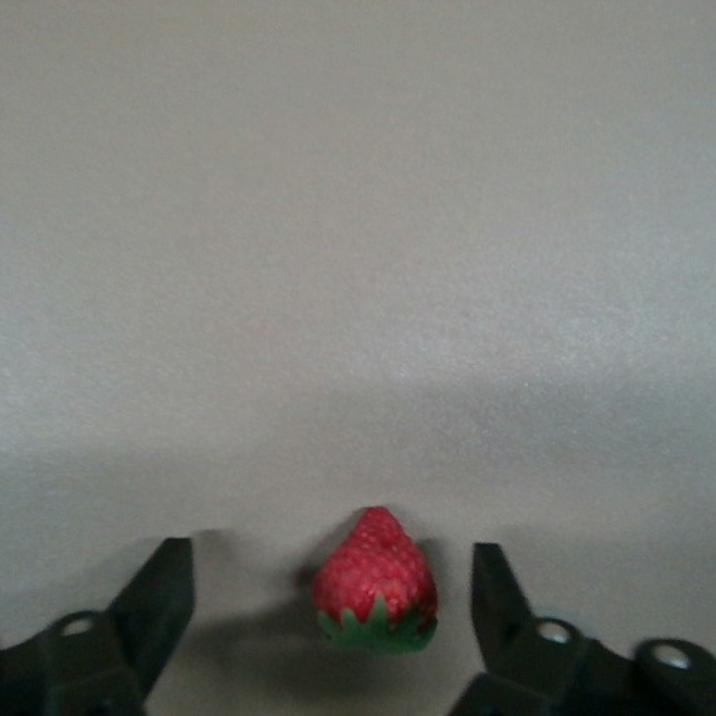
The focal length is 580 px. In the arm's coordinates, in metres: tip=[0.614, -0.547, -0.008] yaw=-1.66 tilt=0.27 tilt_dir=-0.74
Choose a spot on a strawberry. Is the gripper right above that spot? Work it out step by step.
Strawberry: at (375, 589)
Where the gripper would land: (332, 583)
Offset right in the image: about 0.008 m
Offset up in the image: about 0.005 m
Image right, in the arm's axes = (cos(yaw), sin(yaw)) = (cos(-1.66), sin(-1.66)) = (-0.089, -0.996)
Image up, in the arm's axes = (-sin(yaw), cos(yaw)) = (0.996, -0.089)
Move = offset right * image right + offset up * image up = 0.008 * (-0.089, -0.996) + 0.005 * (0.996, -0.089) = (0.004, -0.008) m
Goal = tip + move = (0.614, -0.547) + (0.004, -0.008) = (0.618, -0.555) m
Length of the move = sqrt(0.004^2 + (-0.008)^2) = 0.009 m
Lined up (within 0.02 m)? 0.009 < 0.02, so yes
